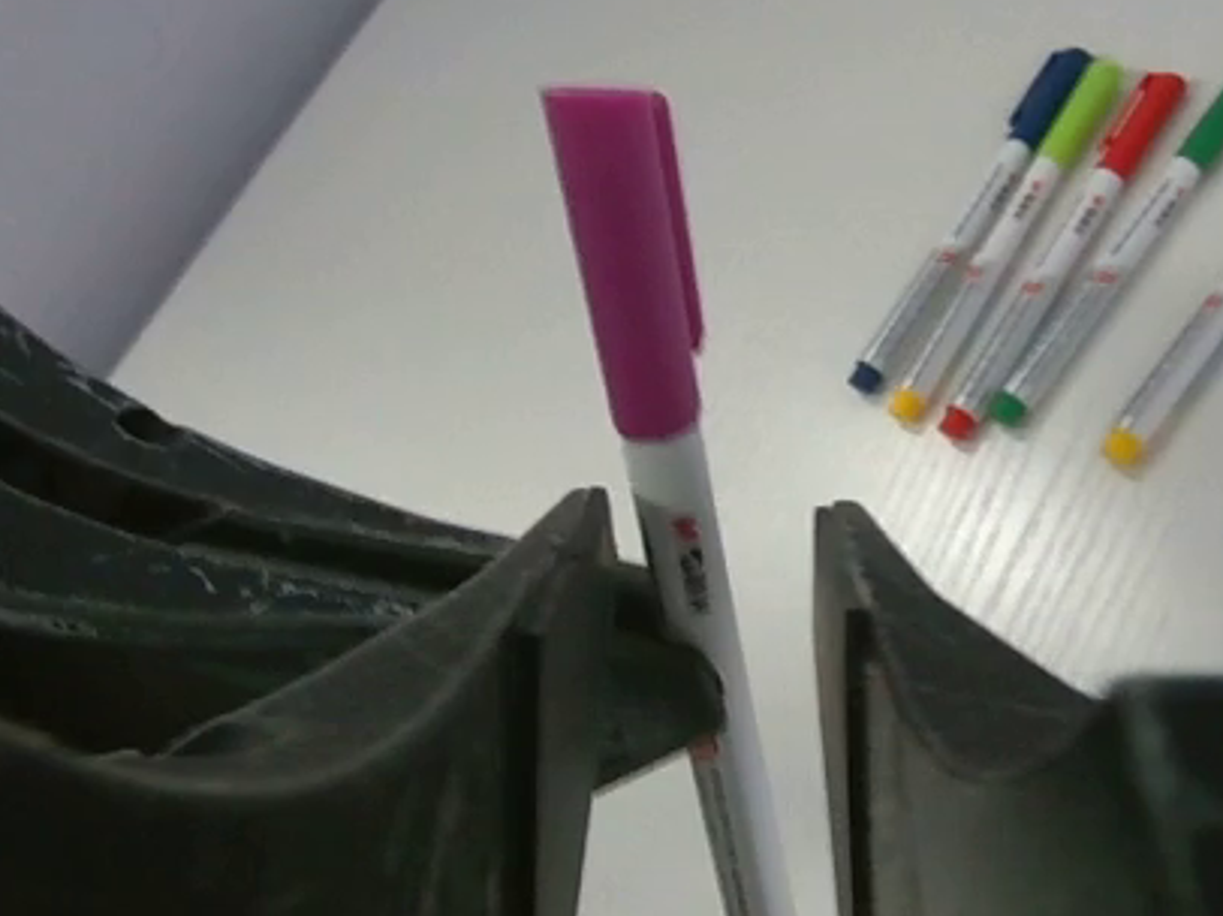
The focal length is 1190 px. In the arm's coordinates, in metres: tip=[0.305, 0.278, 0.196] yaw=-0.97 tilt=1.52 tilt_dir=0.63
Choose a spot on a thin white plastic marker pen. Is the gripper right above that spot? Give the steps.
Thin white plastic marker pen: at (613, 146)
Spot straight below the gripper: (736, 511)
Offset right in the picture ≈ 0.012 m (measured parallel to the ground, though from here the point appears left of the landing spot)
Offset up in the picture ≈ 0.019 m
Picture right, in the arm's axes = (cos(yaw), sin(yaw)) = (cos(-0.97), sin(-0.97)) = (0.565, -0.825)
Picture up, in the arm's axes = (-sin(yaw), cos(yaw)) = (0.825, 0.565)
Move = offset right · picture right + offset up · picture up = 0.012 · (0.565, -0.825) + 0.019 · (0.825, 0.565) = (0.022, 0.001) m
New position = tip + move = (0.305, 0.278) + (0.022, 0.001) = (0.327, 0.279) m
Length of the move = √(0.022² + 0.001²) = 0.022 m
Lined up (within 0.02 m)? 0.022 ≥ 0.02, so no
